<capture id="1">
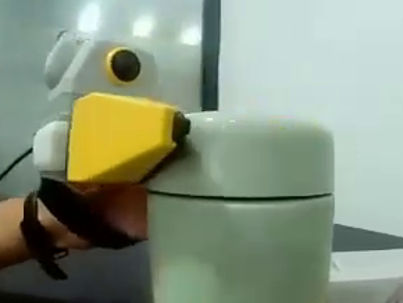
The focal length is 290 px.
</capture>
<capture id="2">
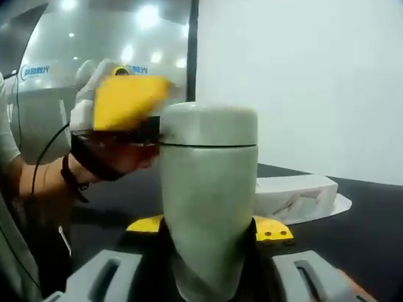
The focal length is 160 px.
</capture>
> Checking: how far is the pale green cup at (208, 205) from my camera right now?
0.073 m
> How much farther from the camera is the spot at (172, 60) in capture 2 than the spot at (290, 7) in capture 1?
0.149 m
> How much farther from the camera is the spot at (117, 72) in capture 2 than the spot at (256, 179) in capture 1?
0.081 m
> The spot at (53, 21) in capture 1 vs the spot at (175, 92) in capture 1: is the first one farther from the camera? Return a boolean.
False
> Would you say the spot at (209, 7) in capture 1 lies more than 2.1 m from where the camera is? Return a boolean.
False
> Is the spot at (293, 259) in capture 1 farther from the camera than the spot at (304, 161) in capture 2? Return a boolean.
False
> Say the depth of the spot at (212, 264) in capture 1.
0.068 m
